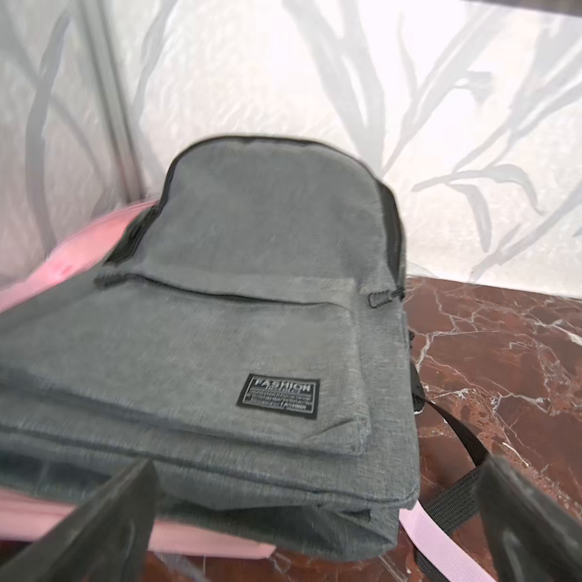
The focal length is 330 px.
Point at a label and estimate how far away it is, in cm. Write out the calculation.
Pixel: (282, 395)
Edge pixels: (242, 389), (317, 399)
Apparent size = sqrt((317 - 242)^2 + (399 - 389)^2) = 76 px
Physical size: about 4.7 cm
Distance = focal length * physical size / apparent size = 330 * 4.7 / 76 = 20.4 cm
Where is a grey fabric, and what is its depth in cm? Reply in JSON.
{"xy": [101, 377], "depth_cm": 18.8}
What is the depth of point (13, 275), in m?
0.37
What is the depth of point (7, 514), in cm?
19.2
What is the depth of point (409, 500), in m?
0.16
